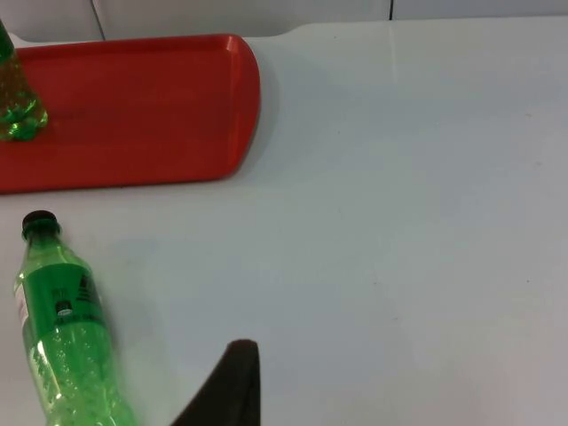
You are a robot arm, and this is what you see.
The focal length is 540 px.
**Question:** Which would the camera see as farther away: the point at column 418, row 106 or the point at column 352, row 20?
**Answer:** the point at column 352, row 20

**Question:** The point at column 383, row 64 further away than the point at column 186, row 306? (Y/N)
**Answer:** Y

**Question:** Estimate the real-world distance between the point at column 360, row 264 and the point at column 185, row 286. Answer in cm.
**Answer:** 15.5 cm

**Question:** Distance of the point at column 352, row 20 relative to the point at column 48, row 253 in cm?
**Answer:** 50.2 cm

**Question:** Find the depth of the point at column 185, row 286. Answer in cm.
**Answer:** 47.3 cm

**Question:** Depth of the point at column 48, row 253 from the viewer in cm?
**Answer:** 44.4 cm

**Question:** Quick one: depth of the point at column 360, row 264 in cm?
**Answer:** 47.6 cm

